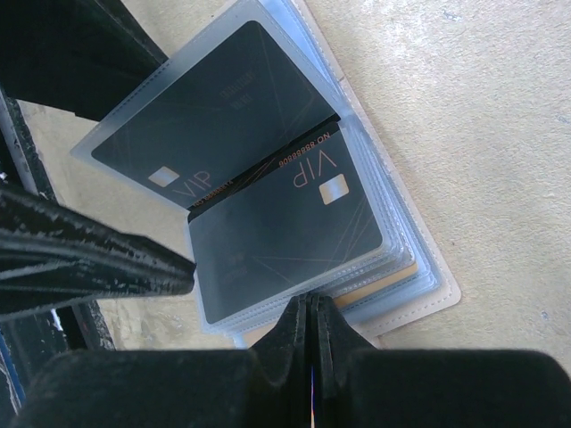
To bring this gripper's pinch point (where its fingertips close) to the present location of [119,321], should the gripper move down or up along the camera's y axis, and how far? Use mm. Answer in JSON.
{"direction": "down", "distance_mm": 26}

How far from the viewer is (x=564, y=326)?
0.134m

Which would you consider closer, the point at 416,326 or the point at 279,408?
the point at 279,408

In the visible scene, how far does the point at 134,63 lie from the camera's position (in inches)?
5.24

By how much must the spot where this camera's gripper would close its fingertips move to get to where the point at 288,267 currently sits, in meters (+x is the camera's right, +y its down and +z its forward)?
(-0.009, -0.017, 0.000)

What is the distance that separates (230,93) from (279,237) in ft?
0.183

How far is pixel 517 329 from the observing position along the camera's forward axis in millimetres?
141

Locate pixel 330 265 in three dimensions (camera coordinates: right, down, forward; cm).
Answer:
(1.6, 1.8, 13.6)

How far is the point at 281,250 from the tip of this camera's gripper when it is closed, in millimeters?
27

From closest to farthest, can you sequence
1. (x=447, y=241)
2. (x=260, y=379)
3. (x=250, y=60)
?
(x=260, y=379) → (x=250, y=60) → (x=447, y=241)

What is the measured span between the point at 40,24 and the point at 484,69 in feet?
0.487

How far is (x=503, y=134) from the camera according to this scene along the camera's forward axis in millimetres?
137

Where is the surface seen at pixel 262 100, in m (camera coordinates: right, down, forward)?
(-0.008, -0.041, 0.141)

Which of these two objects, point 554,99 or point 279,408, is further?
point 554,99

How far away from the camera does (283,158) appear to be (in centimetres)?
15.8

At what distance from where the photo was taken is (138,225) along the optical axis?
0.728 ft

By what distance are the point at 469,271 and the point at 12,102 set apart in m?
0.285

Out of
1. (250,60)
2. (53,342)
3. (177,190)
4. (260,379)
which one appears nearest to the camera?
(260,379)

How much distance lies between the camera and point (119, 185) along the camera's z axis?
0.739 feet

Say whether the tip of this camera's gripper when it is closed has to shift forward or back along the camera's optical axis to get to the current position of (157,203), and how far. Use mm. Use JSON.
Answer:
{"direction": "forward", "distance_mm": 69}

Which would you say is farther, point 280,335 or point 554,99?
point 554,99

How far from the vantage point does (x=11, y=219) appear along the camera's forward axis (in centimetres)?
8.2

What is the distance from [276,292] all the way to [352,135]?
0.066m

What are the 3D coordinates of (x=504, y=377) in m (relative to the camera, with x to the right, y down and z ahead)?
(0.018, 0.014, 0.031)

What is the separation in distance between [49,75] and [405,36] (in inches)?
5.13

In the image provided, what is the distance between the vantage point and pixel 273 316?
14.9 cm

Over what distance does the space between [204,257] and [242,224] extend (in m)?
0.023
